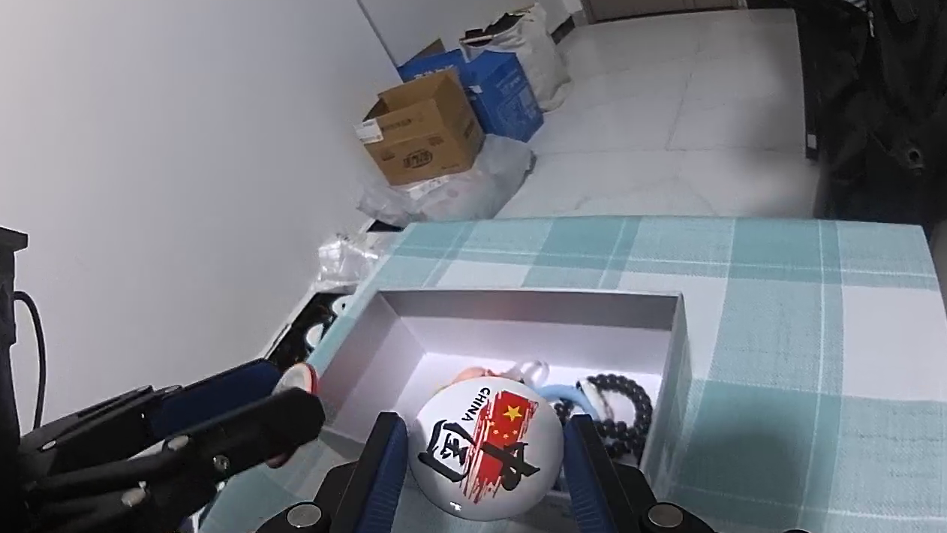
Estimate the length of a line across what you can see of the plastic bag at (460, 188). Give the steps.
Real size ≈ 44.4 cm
Endpoints: (385, 222), (533, 157)
Apparent size = √((533 − 385)² + (222 − 157)²) = 162 px
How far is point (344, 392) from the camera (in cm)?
25.6
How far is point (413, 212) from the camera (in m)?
1.142
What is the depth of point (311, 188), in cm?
110.8
